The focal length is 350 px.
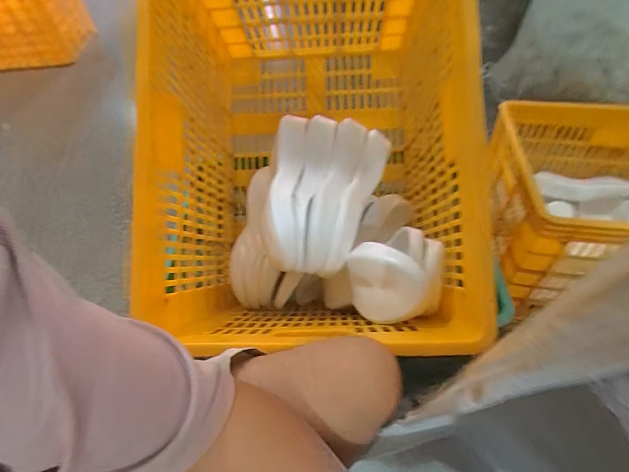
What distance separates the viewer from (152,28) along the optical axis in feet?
1.84

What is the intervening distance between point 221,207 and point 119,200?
832mm

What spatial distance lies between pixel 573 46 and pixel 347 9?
1160mm

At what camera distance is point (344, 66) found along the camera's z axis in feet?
3.33

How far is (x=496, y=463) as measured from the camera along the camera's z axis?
1.644 ft

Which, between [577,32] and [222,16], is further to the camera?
[577,32]

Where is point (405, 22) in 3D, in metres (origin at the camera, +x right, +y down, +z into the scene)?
(0.228, -0.533, 0.882)

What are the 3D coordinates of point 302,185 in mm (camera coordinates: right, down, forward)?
(-22, -93, 648)

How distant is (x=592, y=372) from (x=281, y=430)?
0.23 meters

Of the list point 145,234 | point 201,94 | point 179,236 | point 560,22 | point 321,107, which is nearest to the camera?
point 145,234

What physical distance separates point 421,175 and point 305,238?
1.019 ft

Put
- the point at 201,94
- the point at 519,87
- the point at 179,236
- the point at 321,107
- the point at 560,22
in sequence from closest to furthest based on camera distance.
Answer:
the point at 179,236, the point at 201,94, the point at 321,107, the point at 560,22, the point at 519,87

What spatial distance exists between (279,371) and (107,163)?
167.1 centimetres

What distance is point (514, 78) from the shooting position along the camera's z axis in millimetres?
1734

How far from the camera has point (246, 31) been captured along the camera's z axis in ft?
2.65

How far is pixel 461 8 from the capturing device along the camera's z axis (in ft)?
1.72

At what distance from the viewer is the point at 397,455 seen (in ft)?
1.60

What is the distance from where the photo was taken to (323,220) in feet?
2.06

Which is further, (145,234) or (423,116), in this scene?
(423,116)

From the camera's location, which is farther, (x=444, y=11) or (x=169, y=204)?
(x=444, y=11)

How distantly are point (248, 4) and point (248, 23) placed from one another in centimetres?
10.1

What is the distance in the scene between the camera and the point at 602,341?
4.04 inches

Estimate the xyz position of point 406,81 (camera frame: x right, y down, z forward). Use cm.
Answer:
(23.8, -39.8, 90.8)
